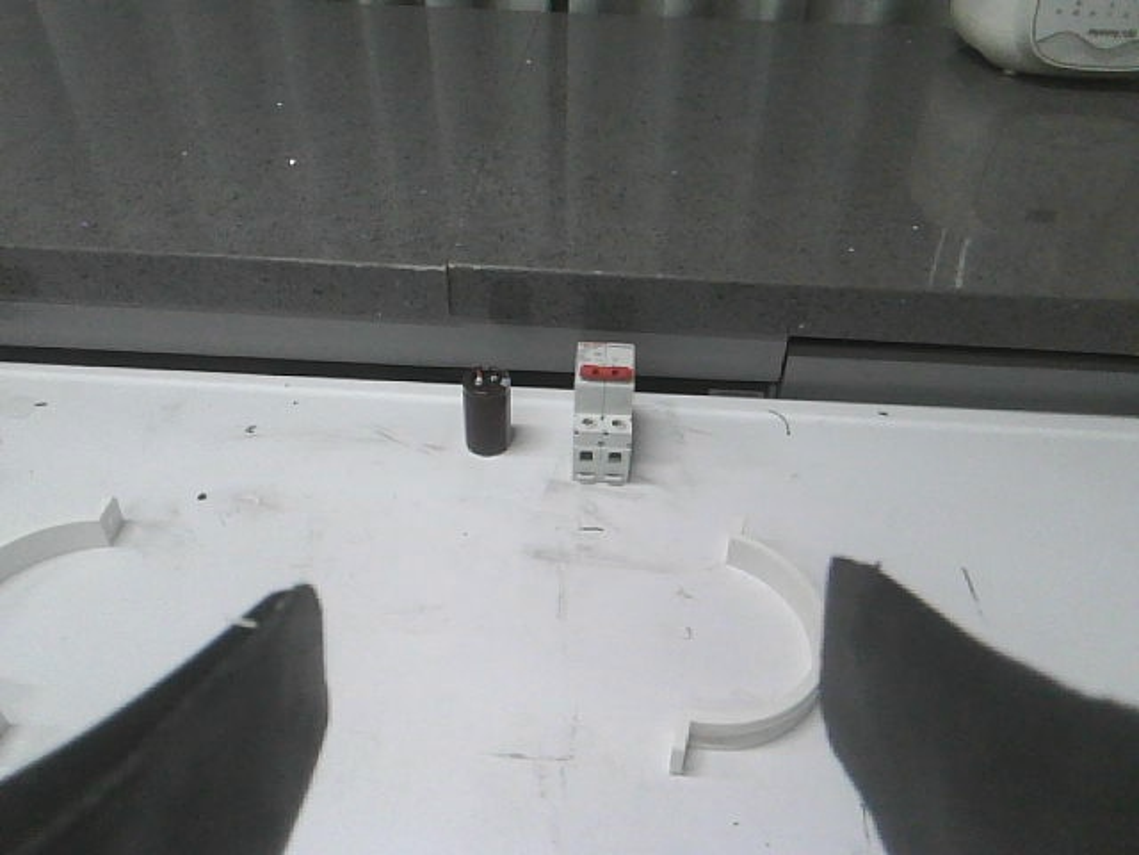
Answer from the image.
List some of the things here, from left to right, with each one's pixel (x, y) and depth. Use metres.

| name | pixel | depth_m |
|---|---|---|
| white curved plastic part | [38, 545] | 0.474 |
| black cylindrical capacitor | [486, 392] | 0.529 |
| white circuit breaker | [604, 373] | 0.508 |
| white curved plastic part | [760, 724] | 0.397 |

